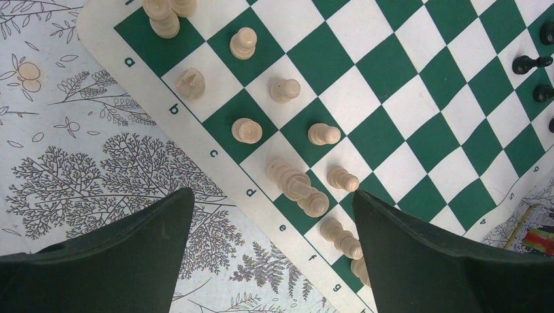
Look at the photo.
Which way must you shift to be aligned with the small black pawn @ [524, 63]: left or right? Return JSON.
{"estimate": "right"}
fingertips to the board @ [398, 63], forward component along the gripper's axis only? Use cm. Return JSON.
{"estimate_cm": 11.1}
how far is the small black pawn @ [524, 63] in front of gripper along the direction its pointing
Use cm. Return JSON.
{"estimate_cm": 13.2}
